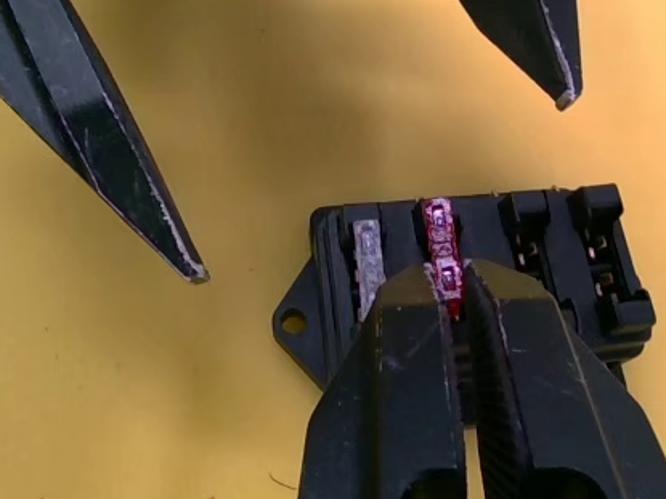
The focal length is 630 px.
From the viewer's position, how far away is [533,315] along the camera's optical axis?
0.242 feet

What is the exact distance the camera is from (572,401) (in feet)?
0.208

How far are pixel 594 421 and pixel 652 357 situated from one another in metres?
0.090

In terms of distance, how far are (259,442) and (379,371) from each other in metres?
0.068

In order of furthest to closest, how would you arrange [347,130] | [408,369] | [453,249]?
[347,130] → [453,249] → [408,369]

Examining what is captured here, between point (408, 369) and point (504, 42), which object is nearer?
point (408, 369)

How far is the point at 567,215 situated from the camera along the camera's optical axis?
13.5 centimetres

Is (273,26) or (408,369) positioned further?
(273,26)

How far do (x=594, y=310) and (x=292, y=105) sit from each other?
0.280ft

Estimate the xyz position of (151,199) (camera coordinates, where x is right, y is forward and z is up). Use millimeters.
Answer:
(-28, 100, 8)

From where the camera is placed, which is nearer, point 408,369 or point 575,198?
point 408,369

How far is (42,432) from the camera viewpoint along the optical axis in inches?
5.00

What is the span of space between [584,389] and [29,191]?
0.124 m

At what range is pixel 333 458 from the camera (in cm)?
6.3

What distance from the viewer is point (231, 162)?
14.9cm

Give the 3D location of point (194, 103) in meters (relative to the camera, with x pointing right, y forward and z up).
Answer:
(-0.033, 0.153, 0.035)

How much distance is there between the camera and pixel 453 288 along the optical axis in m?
0.114

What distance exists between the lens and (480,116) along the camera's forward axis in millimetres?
159

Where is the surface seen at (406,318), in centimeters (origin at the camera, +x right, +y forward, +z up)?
(0.9, 7.6, -0.8)

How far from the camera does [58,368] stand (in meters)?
0.131

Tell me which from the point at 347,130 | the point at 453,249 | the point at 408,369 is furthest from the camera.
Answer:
the point at 347,130

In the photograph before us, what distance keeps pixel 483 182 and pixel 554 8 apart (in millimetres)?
48

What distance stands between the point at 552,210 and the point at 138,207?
8.6 cm
